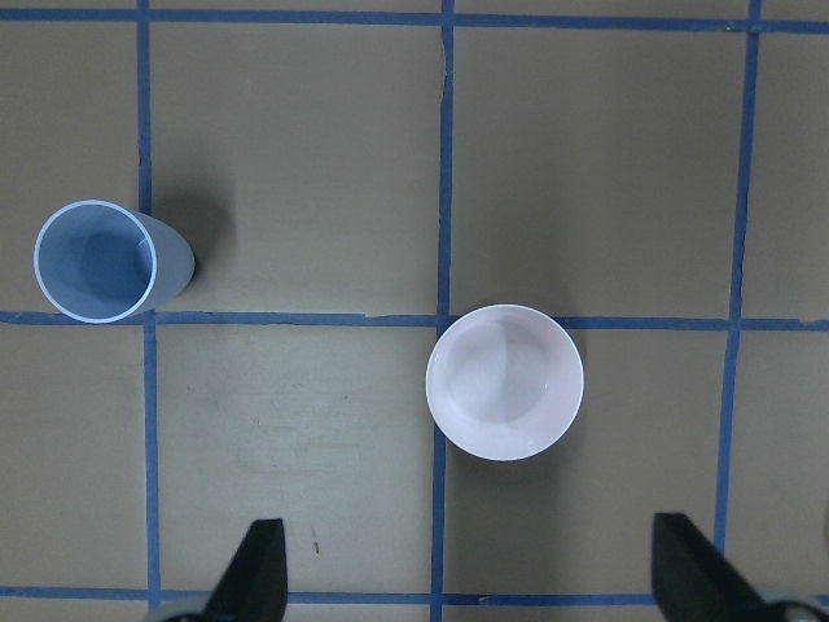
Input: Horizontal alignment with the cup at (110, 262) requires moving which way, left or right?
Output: left
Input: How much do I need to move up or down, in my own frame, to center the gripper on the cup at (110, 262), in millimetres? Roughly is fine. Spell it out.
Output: up by sixty-four millimetres
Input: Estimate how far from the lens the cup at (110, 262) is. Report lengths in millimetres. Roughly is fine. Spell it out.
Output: four hundred sixty-nine millimetres
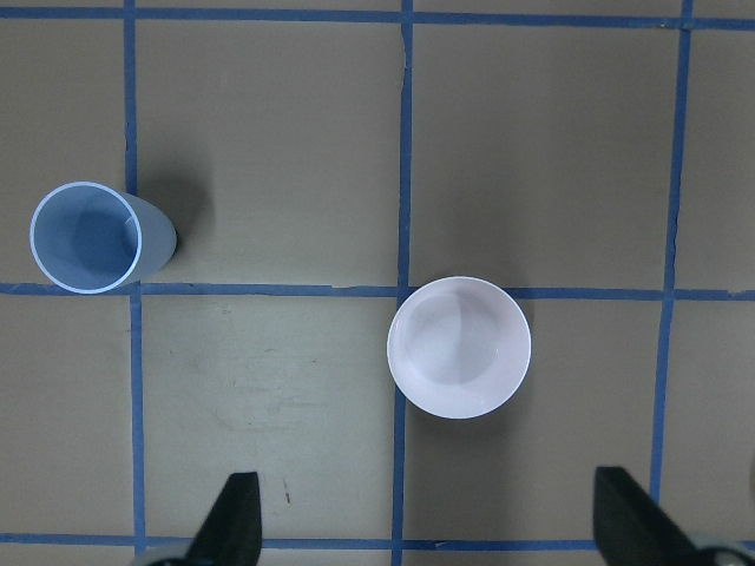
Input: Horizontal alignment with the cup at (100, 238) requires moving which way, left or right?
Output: left
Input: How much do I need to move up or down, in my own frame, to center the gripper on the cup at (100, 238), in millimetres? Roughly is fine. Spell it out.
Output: up by sixty-four millimetres
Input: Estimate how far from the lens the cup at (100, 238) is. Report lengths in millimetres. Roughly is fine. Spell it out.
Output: four hundred seventy millimetres
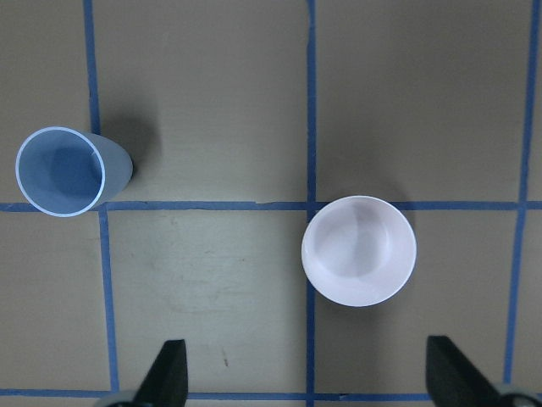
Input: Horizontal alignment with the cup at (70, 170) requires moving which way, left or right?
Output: left
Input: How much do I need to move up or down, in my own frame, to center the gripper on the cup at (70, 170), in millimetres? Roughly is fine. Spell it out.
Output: up by sixty-eight millimetres
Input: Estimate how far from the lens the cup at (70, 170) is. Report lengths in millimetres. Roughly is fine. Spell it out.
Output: three hundred sixty-four millimetres
